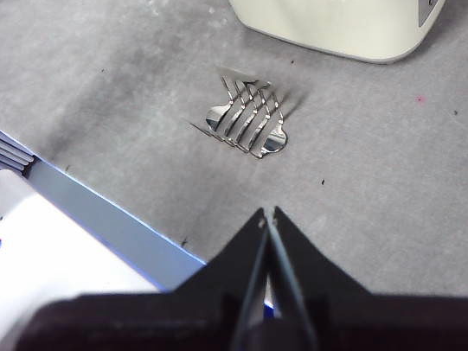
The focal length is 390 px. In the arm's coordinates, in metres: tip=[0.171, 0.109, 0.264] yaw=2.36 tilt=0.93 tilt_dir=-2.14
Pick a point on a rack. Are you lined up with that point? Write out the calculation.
Rack: at (245, 119)
Going straight down, the gripper lands at: (349, 323)
Error right in the picture ≈ -0.101 m
Error up in the picture ≈ 0.224 m
Picture right, in the arm's axes = (cos(yaw), sin(yaw)) = (cos(2.36), sin(2.36)) = (-0.710, 0.704)
Picture up, in the arm's axes = (-sin(yaw), cos(yaw)) = (-0.704, -0.710)
Move = error right · picture right + error up · picture up = -0.101 · (-0.710, 0.704) + 0.224 · (-0.704, -0.710) = (-0.086, -0.230) m
Target = tip + move = (0.171, 0.109) + (-0.086, -0.230) = (0.085, -0.121) m
Distance to move = √((-0.086)² + (-0.230)²) = 0.246 m
Lined up (within 0.02 m)? 0.246 ≥ 0.02, so no
